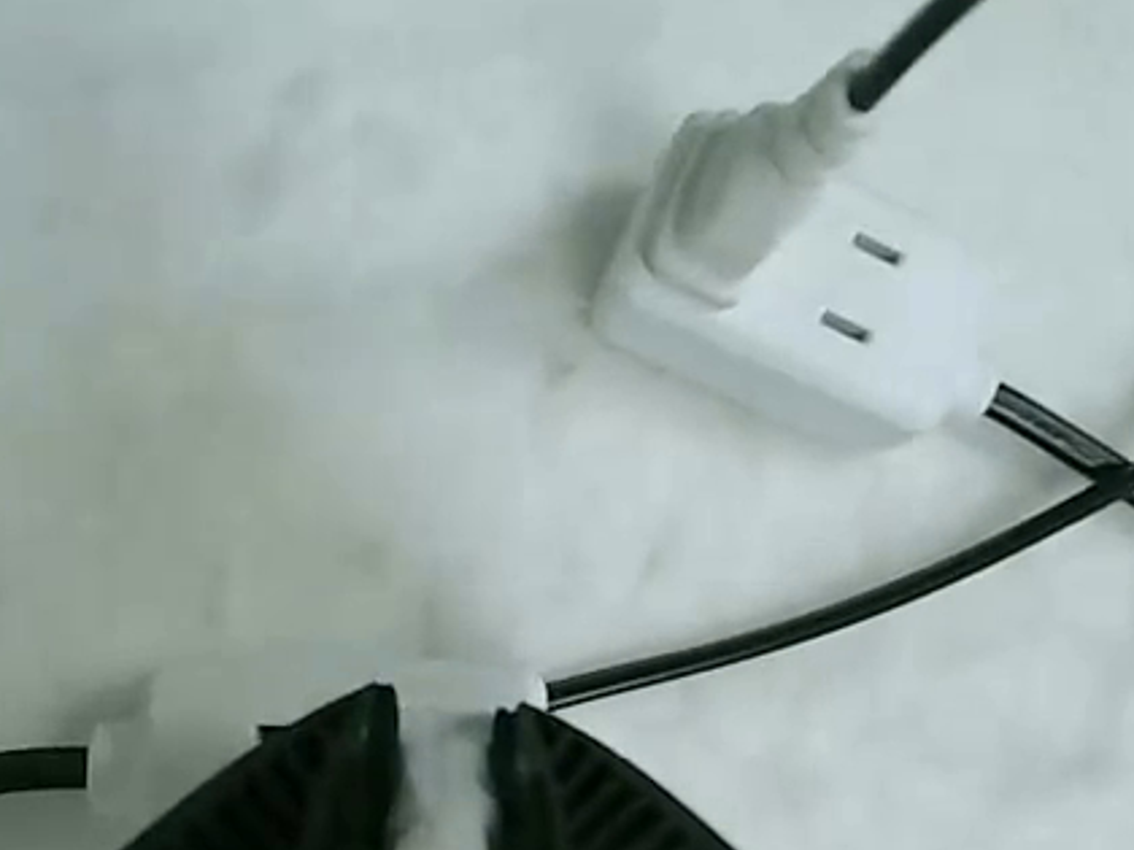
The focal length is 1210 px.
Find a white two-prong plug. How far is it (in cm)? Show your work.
Location: (765, 281)
Opposite edges: (616, 344), (934, 229)
Span in pixels = √((934 - 616)² + (344 - 229)²) = 338 px
Real span ≈ 5.0 cm
Depth = focal length · real span / span in pixels = 1210 · 5.0 / 338 = 17.9 cm
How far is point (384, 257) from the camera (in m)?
0.19
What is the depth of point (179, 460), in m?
0.18
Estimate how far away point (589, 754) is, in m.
0.12
